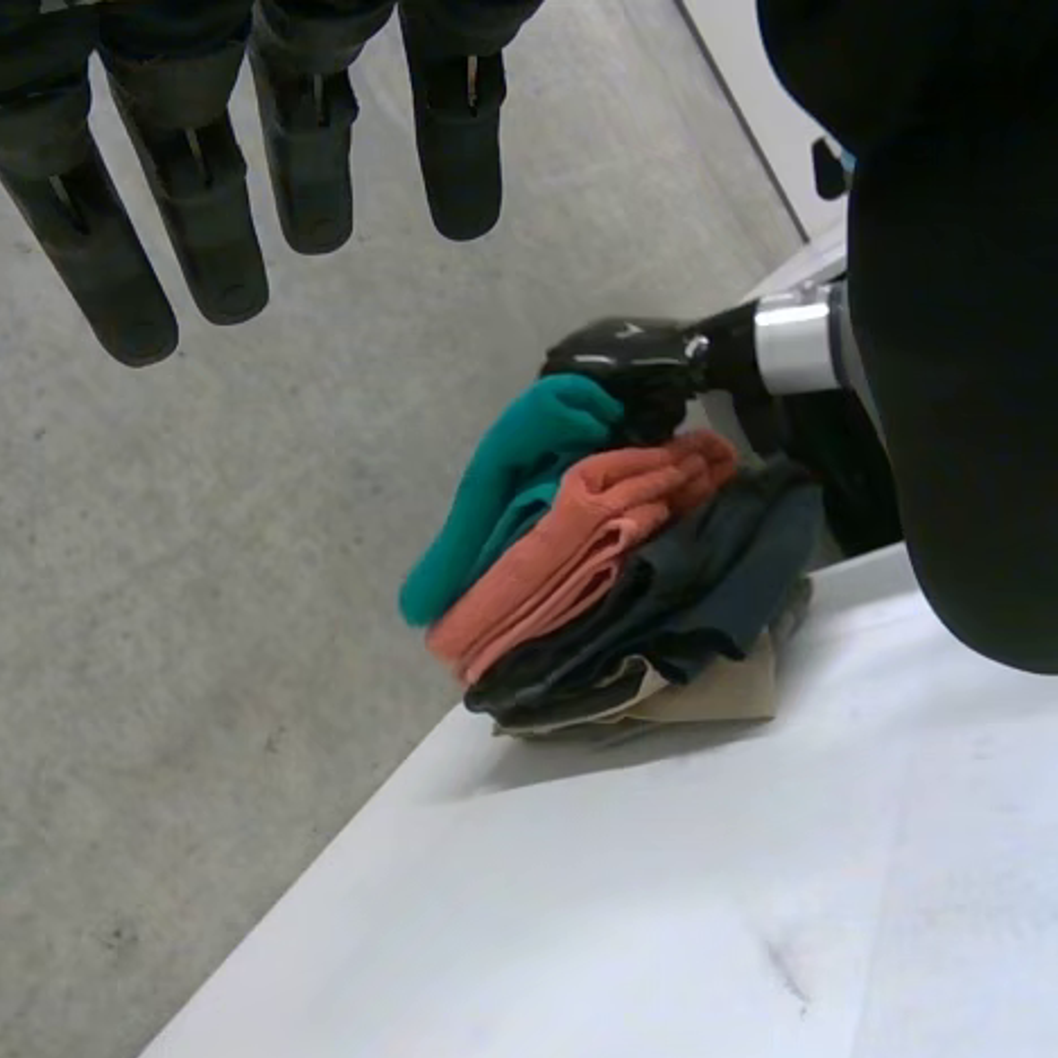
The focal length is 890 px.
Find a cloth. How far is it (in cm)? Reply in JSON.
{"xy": [622, 496], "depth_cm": 53.0}
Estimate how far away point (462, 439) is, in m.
1.150
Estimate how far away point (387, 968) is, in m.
0.546
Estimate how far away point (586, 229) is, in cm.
159.0
